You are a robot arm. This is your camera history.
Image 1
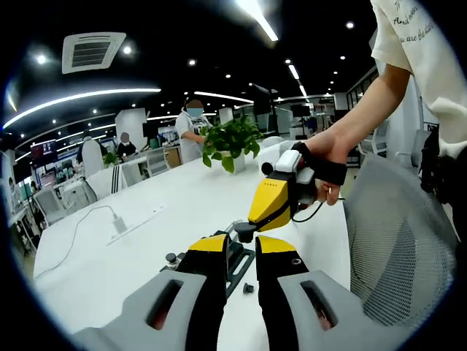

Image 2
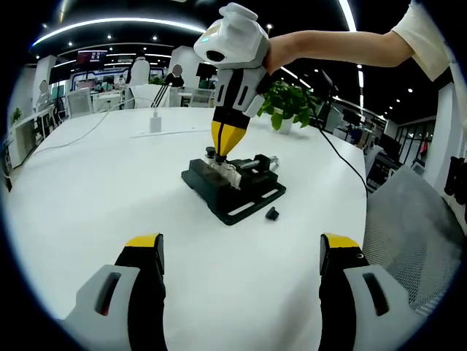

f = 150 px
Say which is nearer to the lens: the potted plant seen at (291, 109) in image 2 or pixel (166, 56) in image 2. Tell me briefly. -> I'd say the potted plant seen at (291, 109) in image 2.
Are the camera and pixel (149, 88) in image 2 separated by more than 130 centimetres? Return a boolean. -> false
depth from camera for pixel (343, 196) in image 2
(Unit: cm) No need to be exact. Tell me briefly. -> About 33 centimetres from the camera.
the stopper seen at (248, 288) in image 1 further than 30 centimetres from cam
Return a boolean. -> false
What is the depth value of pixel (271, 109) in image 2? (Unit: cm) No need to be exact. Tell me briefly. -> It's 75 centimetres away.
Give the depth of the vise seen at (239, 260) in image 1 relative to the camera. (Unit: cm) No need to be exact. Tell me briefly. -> Depth: 26 centimetres.
